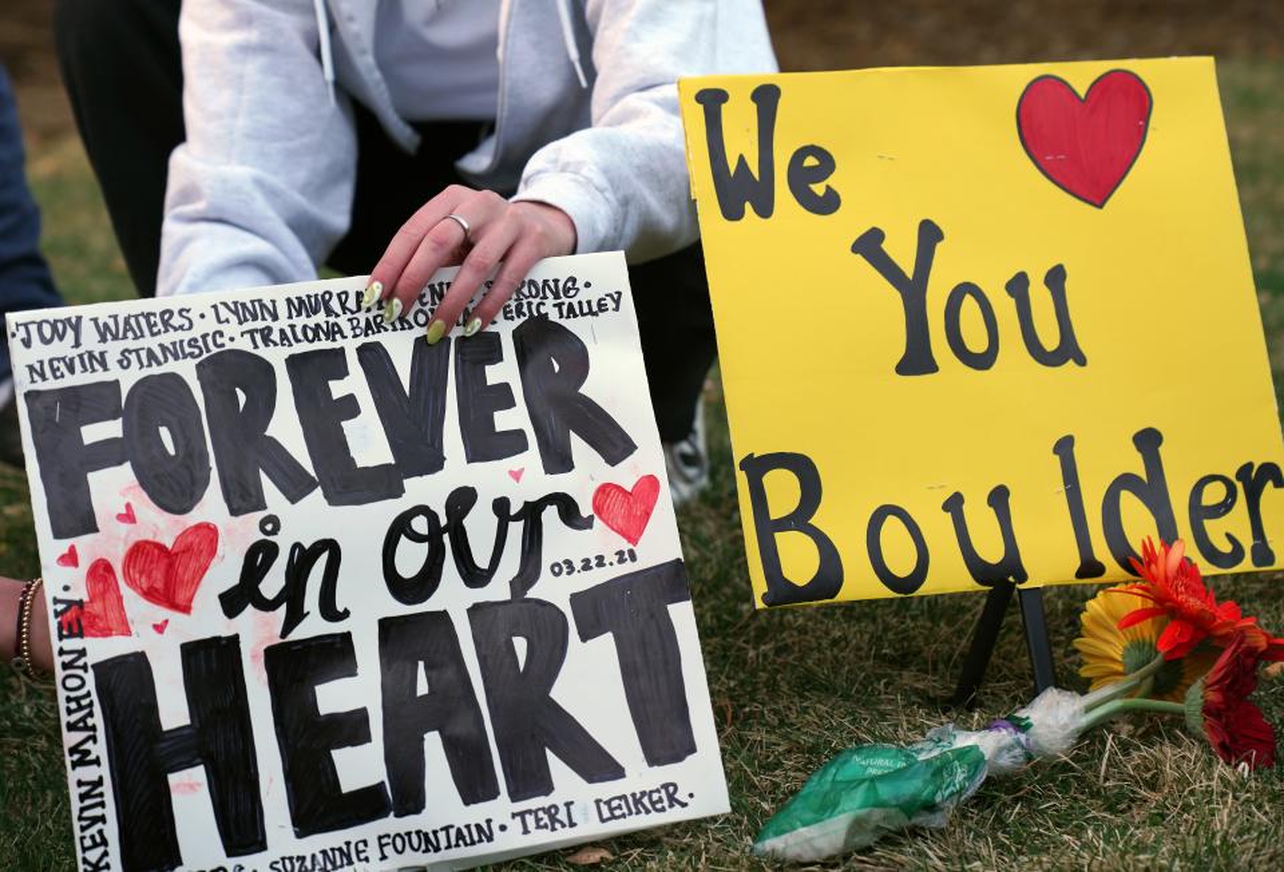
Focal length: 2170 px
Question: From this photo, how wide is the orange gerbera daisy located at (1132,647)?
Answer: 0.09 m

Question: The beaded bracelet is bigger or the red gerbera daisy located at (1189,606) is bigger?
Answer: the red gerbera daisy

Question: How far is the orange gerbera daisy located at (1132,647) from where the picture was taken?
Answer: 1.45 m

